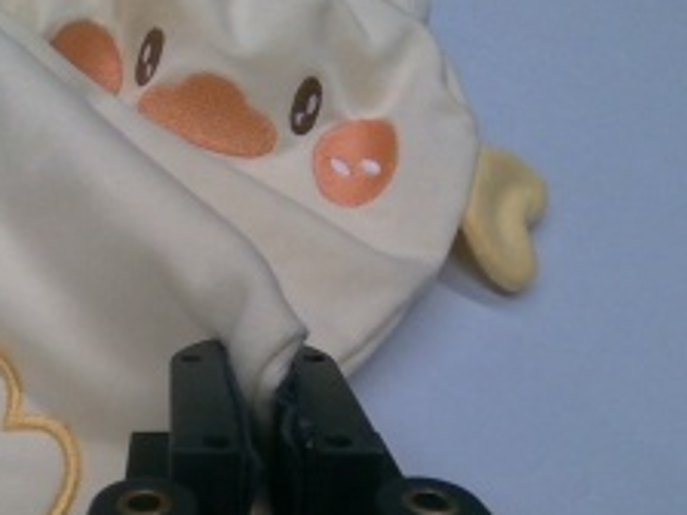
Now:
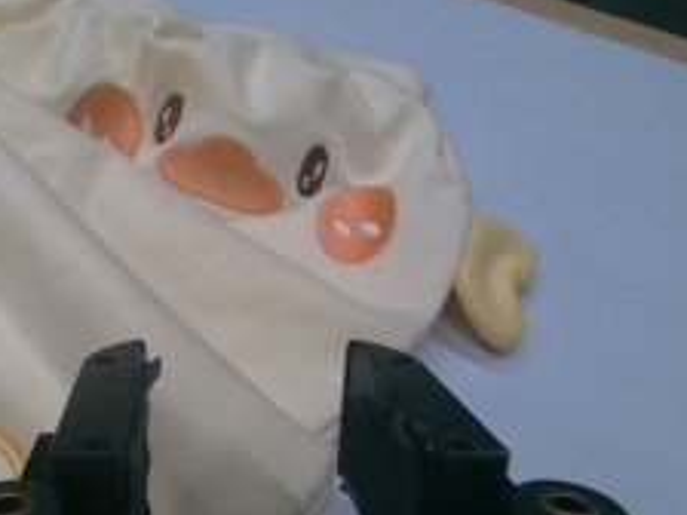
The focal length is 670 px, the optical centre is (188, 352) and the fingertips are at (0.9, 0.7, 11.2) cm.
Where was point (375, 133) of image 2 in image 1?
[373, 61]
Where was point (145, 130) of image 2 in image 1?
[126, 70]
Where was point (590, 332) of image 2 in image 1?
[604, 267]
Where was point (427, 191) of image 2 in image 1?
[430, 123]
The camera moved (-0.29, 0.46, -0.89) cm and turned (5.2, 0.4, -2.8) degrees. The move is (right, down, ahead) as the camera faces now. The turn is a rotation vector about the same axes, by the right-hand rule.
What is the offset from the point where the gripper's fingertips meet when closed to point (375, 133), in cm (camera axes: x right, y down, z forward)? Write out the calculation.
Match in image 1: (373, 61)
Lens distortion: small
With the camera's turn undone = (373, 61) rotated by (-5.2, -0.4, 2.8) degrees = (374, 140)
Parallax in y = 140 − 133 = 7 px, too small to triangulate
Estimated depth ≈ 21.0 cm
Right of the camera = (x − centre x) × depth / focal length = (375 − 188) × 21.0 / 670 = 5.9 cm
Down from the camera = (y − centre y) × depth / focal length = (133 − 352) × 21.0 / 670 = -6.9 cm
Offset = (right, down, depth) − fingertips = (5.9, -6.9, 21.0) − (0.9, 0.7, 11.2) = (5.0, -7.6, 9.8) cm
Between the fingers? no
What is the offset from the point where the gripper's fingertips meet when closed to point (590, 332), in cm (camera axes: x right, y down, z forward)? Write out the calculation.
Match in image 1: (604, 267)
Lens distortion: small
With the camera's turn undone = (604, 267) rotated by (-5.2, -0.4, 2.8) degrees = (597, 348)
Parallax in y = 348 − 332 = 16 px
Pixels from centre = 348 − 352 = -4 px
Depth = (focal length × move down − pixels from centre × move ahead) / parallax = (670 × 0.46 − (-4) × (-0.89)) / 16 = (308.2 − 3.56) / 16 = 304.64 / 16 = 19.0 cm
Right of the camera = (x − centre x) × depth / focal length = (590 − 188) × 19.0 / 670 = 11.4 cm
Down from the camera = (y − centre y) × depth / focal length = (332 − 352) × 19.0 / 670 = -0.6 cm
Offset = (right, down, depth) − fingertips = (11.4, -0.6, 19.0) − (0.9, 0.7, 11.2) = (10.5, -1.3, 7.8) cm
Between the fingers? no
